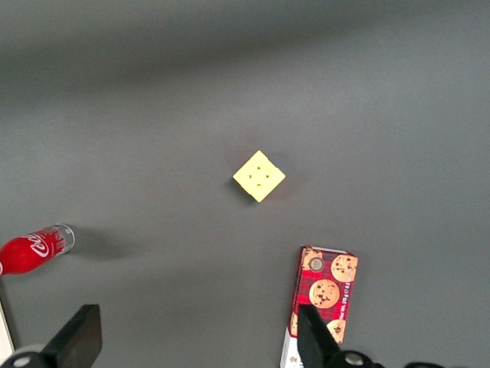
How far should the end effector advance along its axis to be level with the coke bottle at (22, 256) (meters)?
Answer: 0.288 meters
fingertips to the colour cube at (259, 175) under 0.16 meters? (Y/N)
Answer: N
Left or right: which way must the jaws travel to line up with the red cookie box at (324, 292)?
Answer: Right
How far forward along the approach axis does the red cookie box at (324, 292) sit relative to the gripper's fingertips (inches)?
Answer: 14.1 inches
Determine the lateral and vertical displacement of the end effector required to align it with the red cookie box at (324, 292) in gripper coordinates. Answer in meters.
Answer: 0.179 meters to the right and 0.148 meters down
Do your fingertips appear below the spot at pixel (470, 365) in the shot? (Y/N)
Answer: N
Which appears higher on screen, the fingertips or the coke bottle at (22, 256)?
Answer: The coke bottle at (22, 256)
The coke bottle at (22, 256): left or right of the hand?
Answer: Left
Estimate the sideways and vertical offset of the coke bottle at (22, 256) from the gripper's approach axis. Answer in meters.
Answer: 0.255 meters to the left and 0.067 meters down
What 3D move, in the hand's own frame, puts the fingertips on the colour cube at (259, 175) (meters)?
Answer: 0.072 meters to the right, 0.038 meters up and 0.353 meters forward
